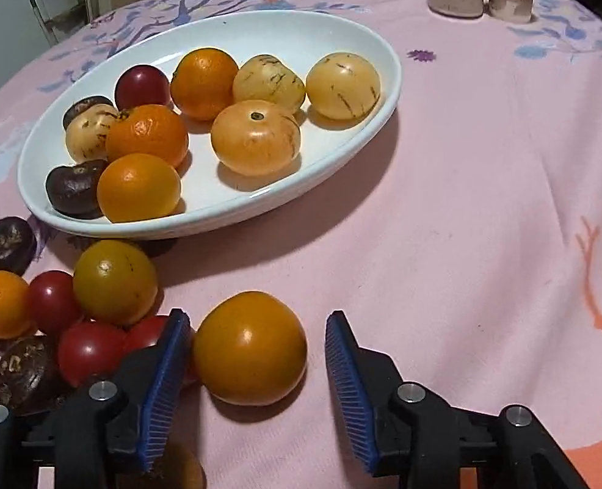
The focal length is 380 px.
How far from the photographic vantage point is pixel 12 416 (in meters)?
0.059

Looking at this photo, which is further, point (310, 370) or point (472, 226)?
point (472, 226)

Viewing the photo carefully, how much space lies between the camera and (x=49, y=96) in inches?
13.29

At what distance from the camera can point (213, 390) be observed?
11.1 cm

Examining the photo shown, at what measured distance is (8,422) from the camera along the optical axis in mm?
57

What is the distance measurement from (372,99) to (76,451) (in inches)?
7.83

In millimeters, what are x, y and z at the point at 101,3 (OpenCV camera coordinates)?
(-806, -1004, 1165)

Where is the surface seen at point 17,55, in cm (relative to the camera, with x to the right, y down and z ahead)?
(-107.8, -72.7, 100.5)

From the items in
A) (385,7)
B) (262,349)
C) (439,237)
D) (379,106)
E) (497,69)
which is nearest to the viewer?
(262,349)

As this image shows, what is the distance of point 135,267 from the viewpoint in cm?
13.7

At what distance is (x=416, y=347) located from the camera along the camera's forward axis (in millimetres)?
129

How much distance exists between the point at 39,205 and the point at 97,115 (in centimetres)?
6.9

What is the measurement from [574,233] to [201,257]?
17.0 centimetres

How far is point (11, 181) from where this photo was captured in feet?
0.796

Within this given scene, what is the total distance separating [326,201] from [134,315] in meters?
0.104

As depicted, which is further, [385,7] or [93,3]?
[93,3]

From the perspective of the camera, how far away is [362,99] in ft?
0.619

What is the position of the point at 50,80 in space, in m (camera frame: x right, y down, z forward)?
(-0.318, -0.211, 0.371)

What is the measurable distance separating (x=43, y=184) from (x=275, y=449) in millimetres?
196

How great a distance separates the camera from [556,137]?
18.8 cm

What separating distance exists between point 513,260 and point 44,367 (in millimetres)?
197

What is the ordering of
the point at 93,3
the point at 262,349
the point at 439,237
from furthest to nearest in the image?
the point at 93,3 > the point at 439,237 > the point at 262,349

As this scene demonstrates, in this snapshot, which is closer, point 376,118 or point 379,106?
point 376,118
